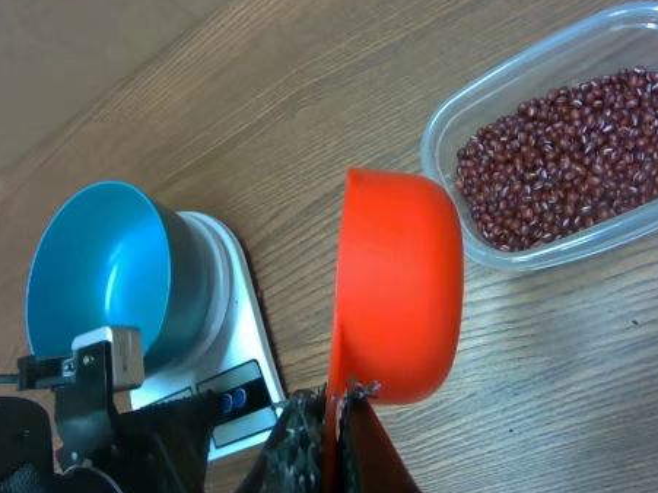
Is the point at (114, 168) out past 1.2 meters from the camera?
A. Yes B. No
B
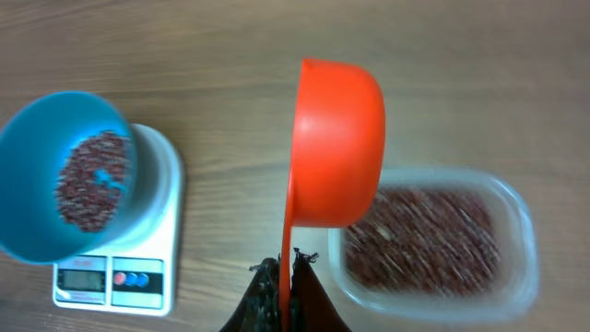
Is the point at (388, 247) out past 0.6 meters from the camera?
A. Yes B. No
B
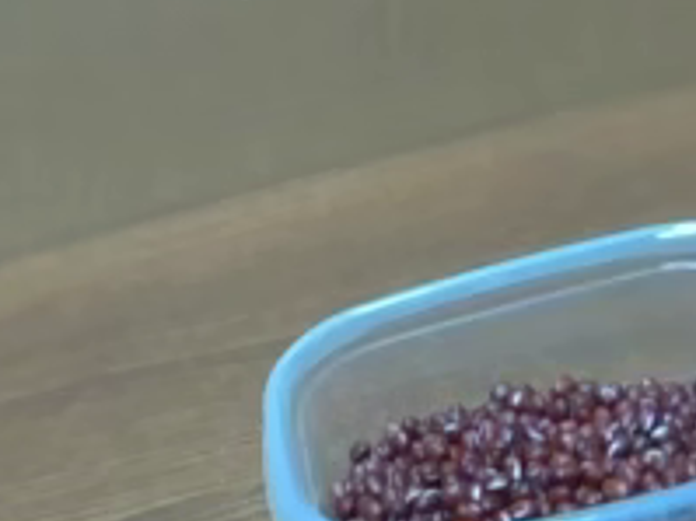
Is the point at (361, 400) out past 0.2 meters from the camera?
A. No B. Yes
B
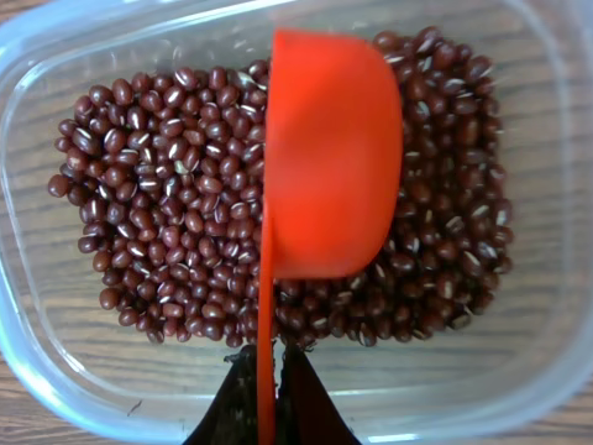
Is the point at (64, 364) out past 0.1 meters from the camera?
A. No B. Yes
B
